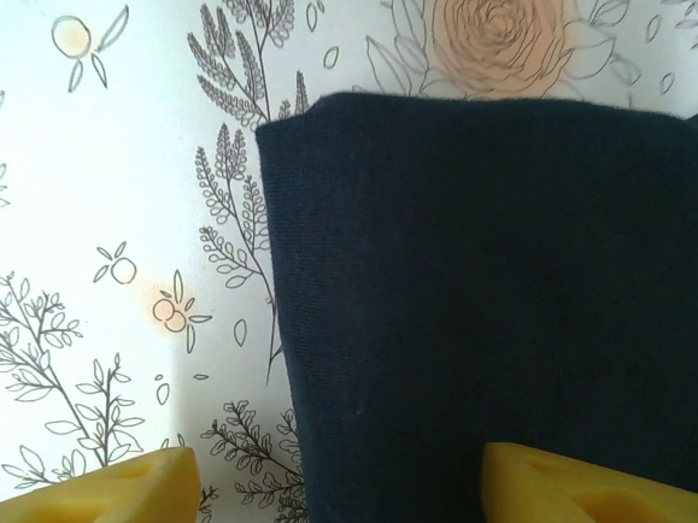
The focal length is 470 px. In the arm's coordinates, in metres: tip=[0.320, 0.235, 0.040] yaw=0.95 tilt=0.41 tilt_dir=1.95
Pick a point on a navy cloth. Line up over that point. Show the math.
Navy cloth: pixel (496, 268)
Spot straight below the gripper: (332, 452)
Gap right in the picture: about 0.041 m
Gap up in the picture: about 0.038 m
Picture right, in the arm's axes = (cos(yaw), sin(yaw)) = (cos(0.95), sin(0.95)) = (0.582, 0.813)
Picture up, in the arm's axes = (-sin(yaw), cos(yaw)) = (-0.813, 0.582)
Move = gap right * picture right + gap up * picture up = 0.041 * (0.582, 0.813) + 0.038 * (-0.813, 0.582) = (-0.007, 0.055) m
Goal = tip + move = (0.320, 0.235) + (-0.007, 0.055) = (0.313, 0.290) m
Length of the move = sqrt((-0.007)^2 + 0.055^2) = 0.055 m
Lined up already (within 0.02 m)? 0.055 >= 0.02, so no
